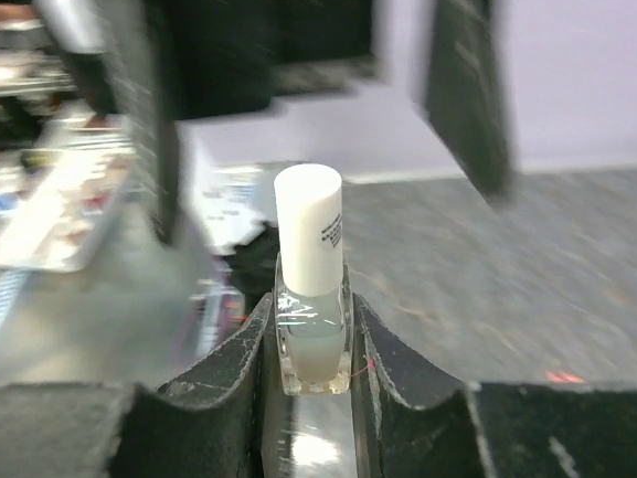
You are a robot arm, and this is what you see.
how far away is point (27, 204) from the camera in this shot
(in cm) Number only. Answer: 78.8
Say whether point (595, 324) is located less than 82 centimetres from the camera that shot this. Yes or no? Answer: yes
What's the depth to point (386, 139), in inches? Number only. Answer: 31.4
